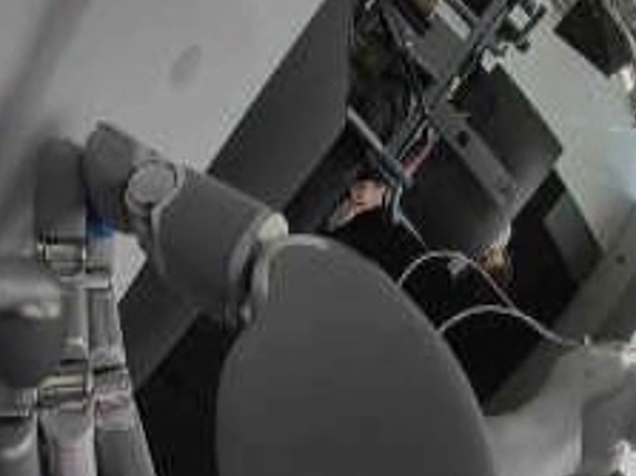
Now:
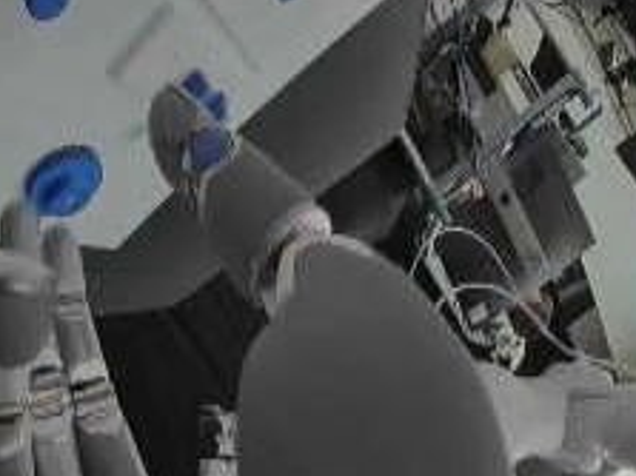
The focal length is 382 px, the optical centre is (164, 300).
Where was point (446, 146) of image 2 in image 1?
[389, 100]
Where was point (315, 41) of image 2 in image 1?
[204, 147]
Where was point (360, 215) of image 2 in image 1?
[316, 200]
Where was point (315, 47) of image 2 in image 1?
[206, 151]
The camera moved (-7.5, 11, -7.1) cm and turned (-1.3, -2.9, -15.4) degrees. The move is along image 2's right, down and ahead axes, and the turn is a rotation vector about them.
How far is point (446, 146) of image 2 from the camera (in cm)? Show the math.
In image 1: (389, 100)
Lens distortion: too large to triangulate
Depth by eye ≈ 110.5 cm
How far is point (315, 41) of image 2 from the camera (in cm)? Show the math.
In image 1: (204, 147)
Lens distortion: too large to triangulate
Depth by eye ≈ 28.1 cm
